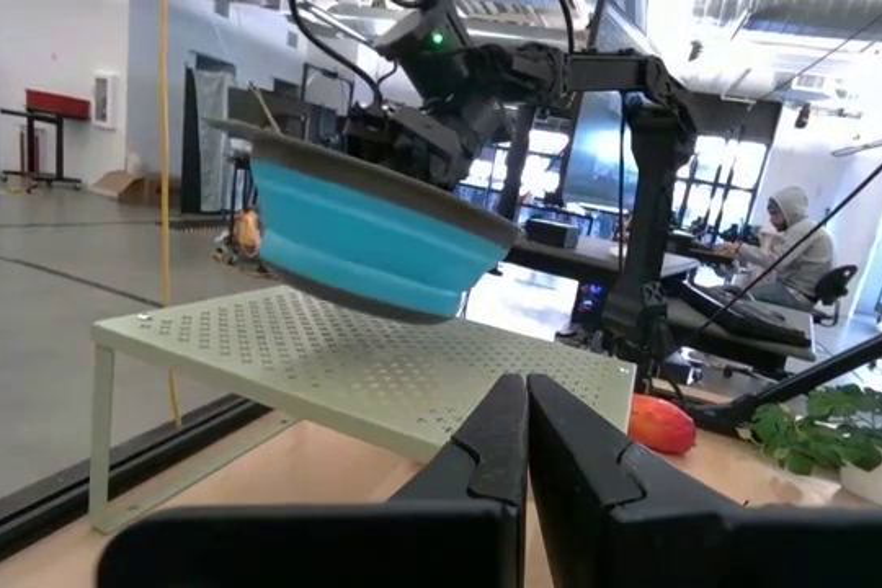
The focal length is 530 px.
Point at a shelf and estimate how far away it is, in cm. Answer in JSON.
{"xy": [355, 368], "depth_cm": 32.0}
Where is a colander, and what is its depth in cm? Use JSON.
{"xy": [369, 229], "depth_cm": 27.9}
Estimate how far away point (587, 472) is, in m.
0.066
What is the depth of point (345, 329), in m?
0.392
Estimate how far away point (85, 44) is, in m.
5.046
